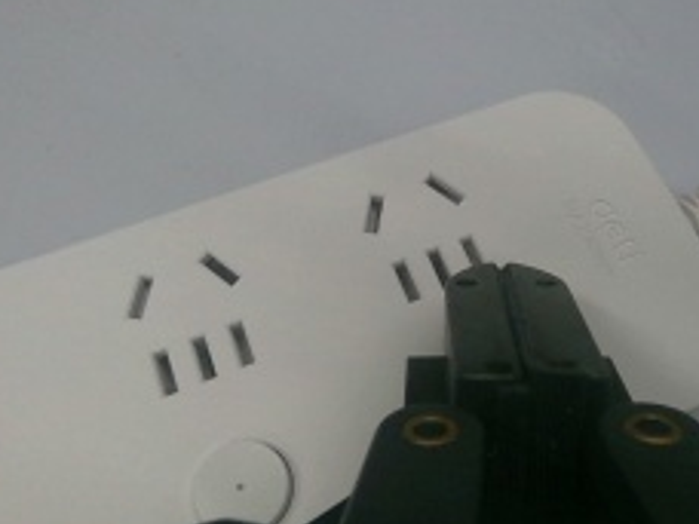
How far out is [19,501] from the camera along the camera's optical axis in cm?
10.4

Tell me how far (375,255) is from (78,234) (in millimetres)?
78

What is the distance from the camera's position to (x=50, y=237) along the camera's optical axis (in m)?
0.16

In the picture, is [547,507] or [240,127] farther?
[240,127]

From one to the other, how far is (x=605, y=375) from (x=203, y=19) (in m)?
0.15

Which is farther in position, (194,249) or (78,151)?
(78,151)

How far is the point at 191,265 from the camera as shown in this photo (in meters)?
0.12

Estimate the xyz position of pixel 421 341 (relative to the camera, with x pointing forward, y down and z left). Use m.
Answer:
(0.109, 0.013, -0.012)

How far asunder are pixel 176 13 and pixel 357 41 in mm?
49

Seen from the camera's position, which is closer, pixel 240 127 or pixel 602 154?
pixel 602 154

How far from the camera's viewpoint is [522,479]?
0.07 meters

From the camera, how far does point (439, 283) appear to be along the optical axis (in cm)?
11.5

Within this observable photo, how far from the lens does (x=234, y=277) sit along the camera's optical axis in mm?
117

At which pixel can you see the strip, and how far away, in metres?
[84, 375], 0.111 metres

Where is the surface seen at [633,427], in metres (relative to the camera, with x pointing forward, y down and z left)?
(0.067, 0.018, -0.030)

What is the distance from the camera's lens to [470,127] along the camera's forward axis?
0.13 m

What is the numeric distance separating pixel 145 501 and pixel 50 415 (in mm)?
21

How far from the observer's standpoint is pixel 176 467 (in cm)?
10.4
